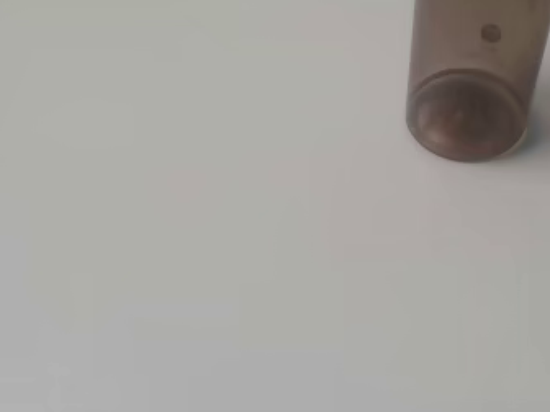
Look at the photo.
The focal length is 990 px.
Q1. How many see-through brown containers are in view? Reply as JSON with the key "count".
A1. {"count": 1}

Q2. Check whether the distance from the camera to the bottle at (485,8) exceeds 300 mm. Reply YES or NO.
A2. YES

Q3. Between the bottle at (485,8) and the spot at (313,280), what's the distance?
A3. About 141 mm

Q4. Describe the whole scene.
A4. A plain, pale grey-white surface fills most of the view. In the top right corner is part of a see-through brownish cylinder-shaped container with a rounded base, cut off by the top edge of the photo. The rest of the surface is empty.

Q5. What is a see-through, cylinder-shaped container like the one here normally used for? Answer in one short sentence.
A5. It is normally used for holding something, such as a drink.

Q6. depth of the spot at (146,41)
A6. About 567 mm

